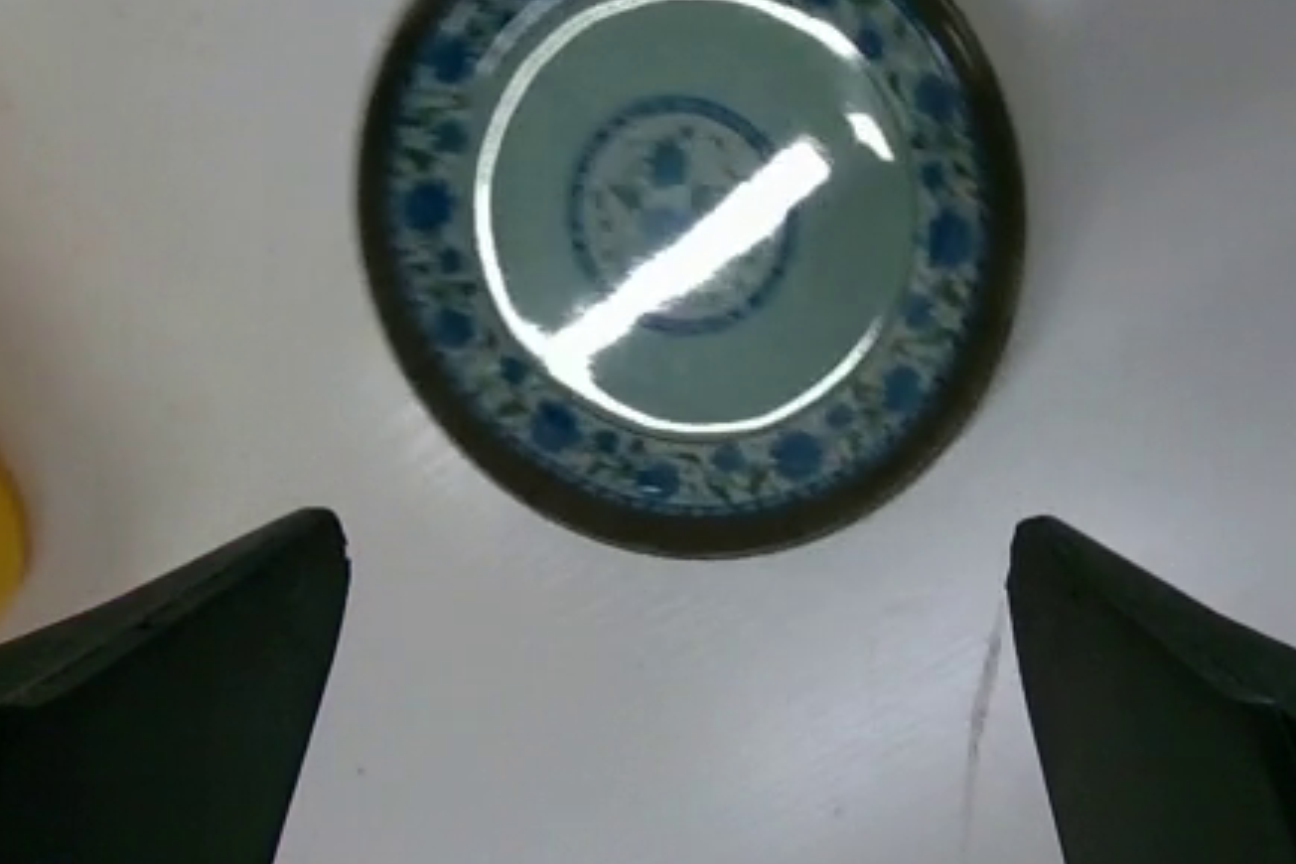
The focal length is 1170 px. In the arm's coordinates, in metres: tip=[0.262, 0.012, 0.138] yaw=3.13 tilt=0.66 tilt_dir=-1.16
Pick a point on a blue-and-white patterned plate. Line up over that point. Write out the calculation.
Blue-and-white patterned plate: pixel (695, 177)
Spot straight below the gripper: (861, 336)
Offset right in the picture ≈ -0.038 m
Offset up in the picture ≈ 0.034 m
Picture right, in the arm's axes = (cos(yaw), sin(yaw)) = (cos(3.13), sin(3.13)) = (-1.000, 0.012)
Picture up, in the arm's axes = (-sin(yaw), cos(yaw)) = (-0.012, -1.000)
Move = offset right * picture right + offset up * picture up = -0.038 * (-1.000, 0.012) + 0.034 * (-0.012, -1.000) = (0.038, -0.034) m
New position = tip + move = (0.262, 0.012) + (0.038, -0.034) = (0.300, -0.022) m
Length of the move = sqrt(0.038^2 + (-0.034)^2) = 0.051 m
Lined up before moving (within 0.02 m)? 0.051 >= 0.02, so no
